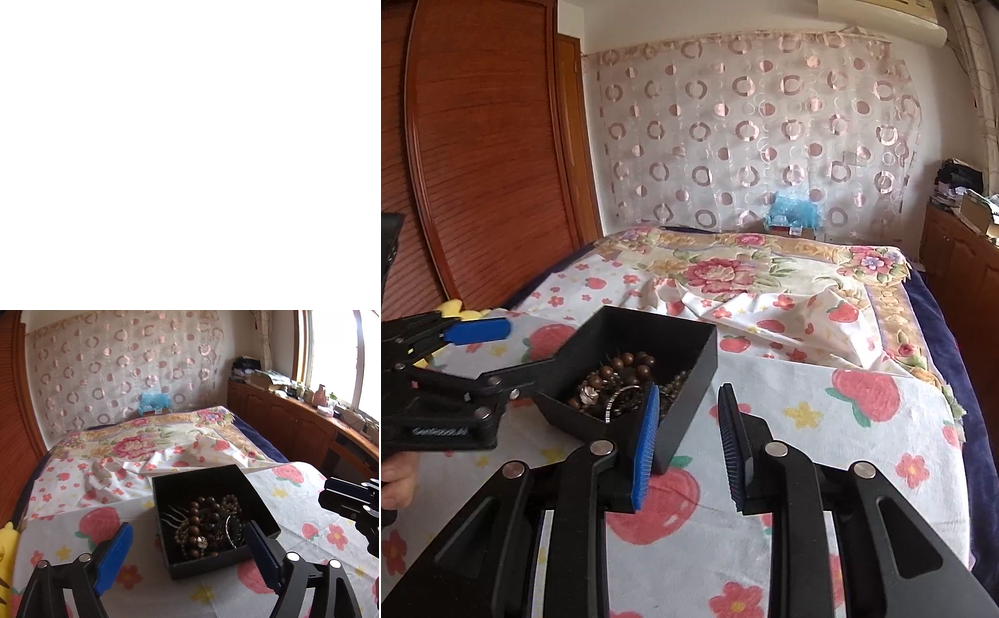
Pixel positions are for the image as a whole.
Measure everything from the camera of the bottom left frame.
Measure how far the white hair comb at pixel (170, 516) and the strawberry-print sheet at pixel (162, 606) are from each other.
12.8 centimeters
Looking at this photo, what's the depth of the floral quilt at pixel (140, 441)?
102.3 centimeters
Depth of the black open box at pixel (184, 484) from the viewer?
23.5 centimeters
